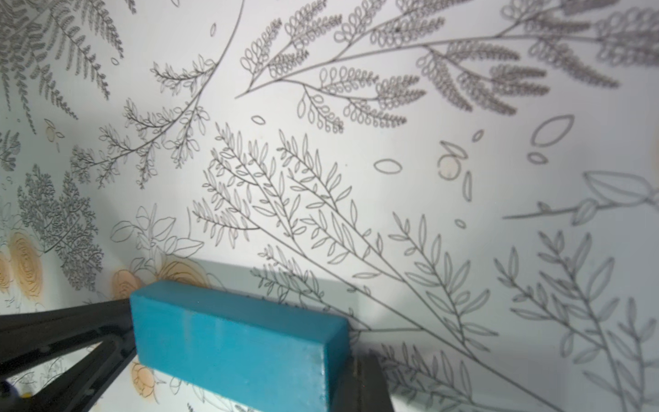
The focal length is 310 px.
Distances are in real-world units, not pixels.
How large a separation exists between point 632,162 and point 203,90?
4.93 inches

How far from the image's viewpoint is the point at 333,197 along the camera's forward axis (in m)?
0.095

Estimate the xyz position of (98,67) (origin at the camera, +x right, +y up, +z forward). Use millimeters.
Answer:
(-101, 57, 143)

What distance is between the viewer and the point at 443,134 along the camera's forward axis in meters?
0.076

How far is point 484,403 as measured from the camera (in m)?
0.081

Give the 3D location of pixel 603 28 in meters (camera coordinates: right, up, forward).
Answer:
(0.056, 0.034, 0.057)

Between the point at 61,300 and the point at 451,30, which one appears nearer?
the point at 451,30

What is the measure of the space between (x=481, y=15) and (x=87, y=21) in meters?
0.161

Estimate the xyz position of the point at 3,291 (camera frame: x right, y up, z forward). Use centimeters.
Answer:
(-22.2, -5.4, 23.3)

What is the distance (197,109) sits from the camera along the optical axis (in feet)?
0.384

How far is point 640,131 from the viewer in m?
0.057

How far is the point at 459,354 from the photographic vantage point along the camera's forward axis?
8.3cm

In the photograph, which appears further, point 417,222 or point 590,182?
point 417,222

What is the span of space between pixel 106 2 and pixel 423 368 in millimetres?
177

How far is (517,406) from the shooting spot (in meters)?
0.077

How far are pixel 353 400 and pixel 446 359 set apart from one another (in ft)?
0.094

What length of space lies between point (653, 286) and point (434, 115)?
0.192ft

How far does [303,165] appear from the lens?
9.8 cm

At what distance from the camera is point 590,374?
6.8 cm

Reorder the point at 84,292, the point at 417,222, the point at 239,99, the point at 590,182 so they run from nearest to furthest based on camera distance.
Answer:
1. the point at 590,182
2. the point at 417,222
3. the point at 239,99
4. the point at 84,292

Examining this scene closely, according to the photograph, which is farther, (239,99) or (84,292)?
(84,292)

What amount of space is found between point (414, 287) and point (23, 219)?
238 mm

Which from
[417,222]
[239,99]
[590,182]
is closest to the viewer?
[590,182]
